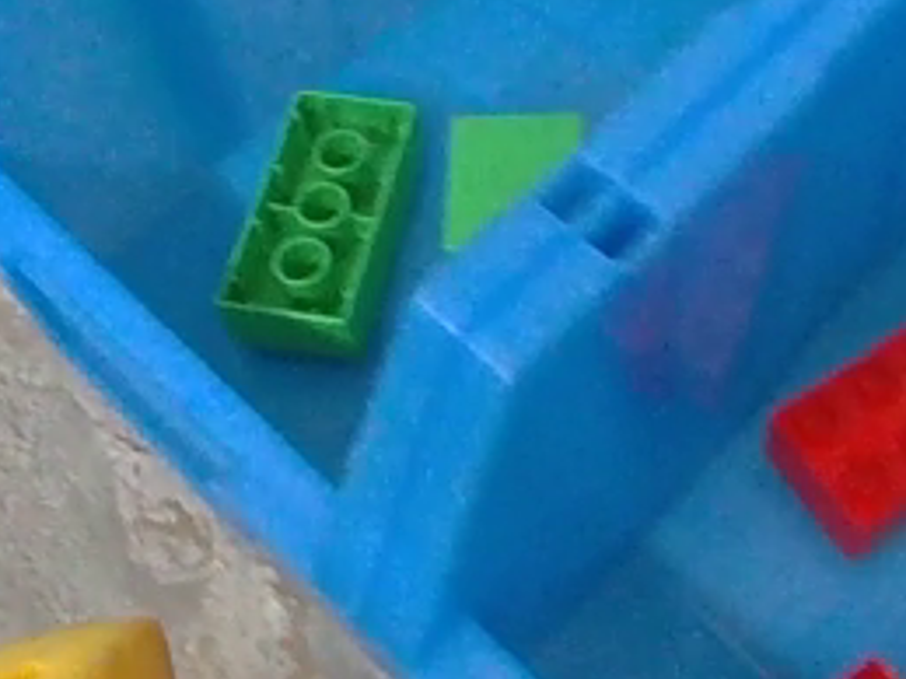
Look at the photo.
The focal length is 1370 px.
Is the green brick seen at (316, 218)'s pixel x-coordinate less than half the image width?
yes
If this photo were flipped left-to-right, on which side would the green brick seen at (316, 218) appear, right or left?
right
